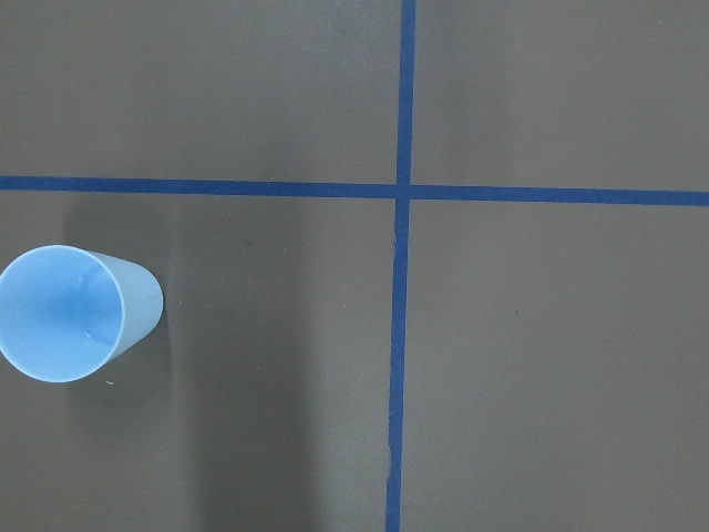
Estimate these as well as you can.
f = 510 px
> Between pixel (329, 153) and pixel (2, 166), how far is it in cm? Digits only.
23.6
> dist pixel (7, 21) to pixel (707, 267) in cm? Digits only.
52.7
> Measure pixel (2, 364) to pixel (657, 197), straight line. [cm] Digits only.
48.6
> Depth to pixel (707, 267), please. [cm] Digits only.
36.0
